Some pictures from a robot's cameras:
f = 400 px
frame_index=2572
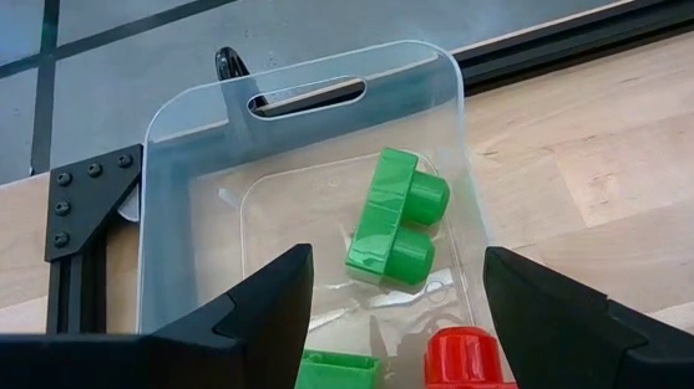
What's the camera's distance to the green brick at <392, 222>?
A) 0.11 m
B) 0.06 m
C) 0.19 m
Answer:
C
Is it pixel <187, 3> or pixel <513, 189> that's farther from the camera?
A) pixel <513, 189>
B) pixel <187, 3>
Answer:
B
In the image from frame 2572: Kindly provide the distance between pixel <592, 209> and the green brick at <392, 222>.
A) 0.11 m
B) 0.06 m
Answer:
A
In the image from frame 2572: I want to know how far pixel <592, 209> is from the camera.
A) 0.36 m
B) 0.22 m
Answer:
B
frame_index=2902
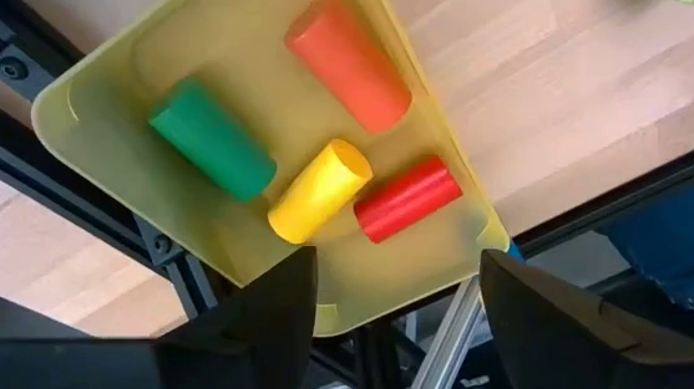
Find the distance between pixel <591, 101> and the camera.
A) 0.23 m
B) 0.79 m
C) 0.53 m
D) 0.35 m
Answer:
A
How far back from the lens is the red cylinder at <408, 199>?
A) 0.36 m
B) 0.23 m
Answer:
B
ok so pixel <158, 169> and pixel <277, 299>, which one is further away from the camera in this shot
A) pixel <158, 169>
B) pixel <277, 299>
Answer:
A
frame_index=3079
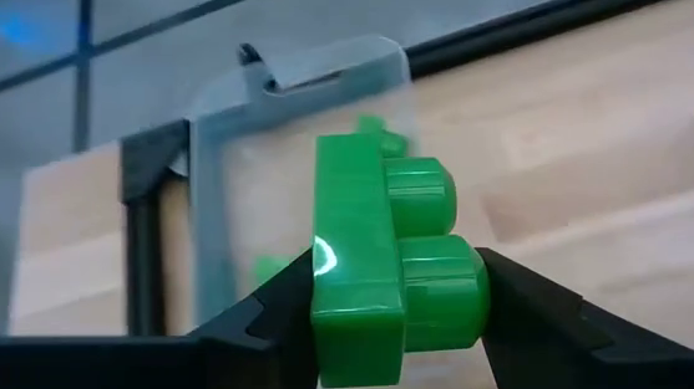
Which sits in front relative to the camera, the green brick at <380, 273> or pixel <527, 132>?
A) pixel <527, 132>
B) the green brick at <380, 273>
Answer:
B
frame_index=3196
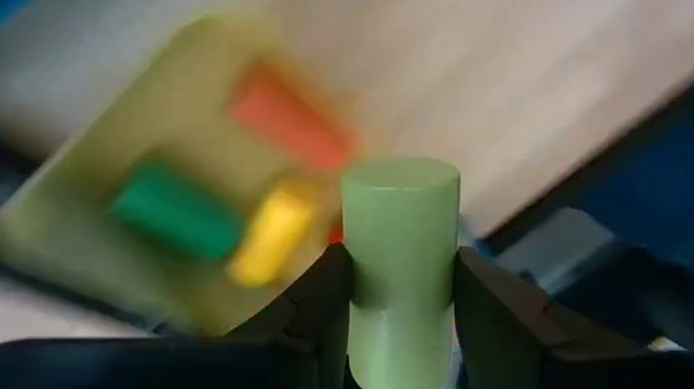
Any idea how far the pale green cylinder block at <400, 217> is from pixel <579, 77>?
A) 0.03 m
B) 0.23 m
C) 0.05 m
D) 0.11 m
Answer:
B
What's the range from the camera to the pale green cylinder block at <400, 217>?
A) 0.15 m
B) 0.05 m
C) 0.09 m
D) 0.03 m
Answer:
C
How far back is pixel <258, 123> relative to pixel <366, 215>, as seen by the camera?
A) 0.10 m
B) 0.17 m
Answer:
A
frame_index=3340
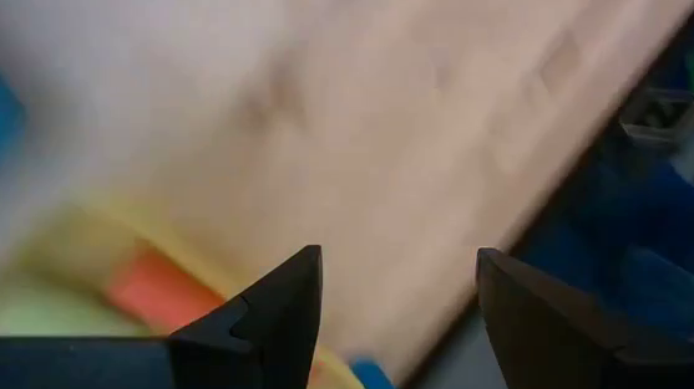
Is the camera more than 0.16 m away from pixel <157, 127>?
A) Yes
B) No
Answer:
A
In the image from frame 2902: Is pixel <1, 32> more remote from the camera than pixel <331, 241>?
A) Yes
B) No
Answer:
B
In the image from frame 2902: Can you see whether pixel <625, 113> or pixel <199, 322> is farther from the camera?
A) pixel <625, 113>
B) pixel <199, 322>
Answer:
A
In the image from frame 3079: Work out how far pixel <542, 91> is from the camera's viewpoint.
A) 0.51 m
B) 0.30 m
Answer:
B
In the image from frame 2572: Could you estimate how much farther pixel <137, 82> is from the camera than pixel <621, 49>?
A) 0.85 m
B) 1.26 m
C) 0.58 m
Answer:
B
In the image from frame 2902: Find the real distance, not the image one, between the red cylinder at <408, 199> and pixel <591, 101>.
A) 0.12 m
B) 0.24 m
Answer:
A
